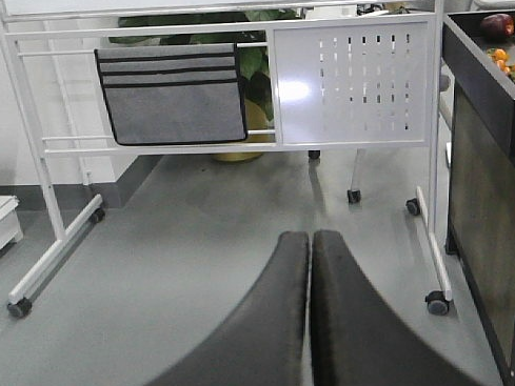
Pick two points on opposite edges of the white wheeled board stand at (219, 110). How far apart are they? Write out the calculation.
True size ≈ 120.7 cm
Edge pixels: (20, 110), (437, 110)
Apparent size = 437 - 20 = 417 px
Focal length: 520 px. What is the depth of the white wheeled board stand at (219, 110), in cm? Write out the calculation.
Distance from the camera = focal length · true size / apparent size = 520 · 120.7 / 417 = 150.5 cm
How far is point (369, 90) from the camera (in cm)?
145.4
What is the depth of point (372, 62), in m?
1.422
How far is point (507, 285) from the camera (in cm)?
105.7
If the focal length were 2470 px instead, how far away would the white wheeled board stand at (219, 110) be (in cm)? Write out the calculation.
Distance from the camera = focal length · true size / apparent size = 2470 · 120.7 / 417 = 714.9 cm
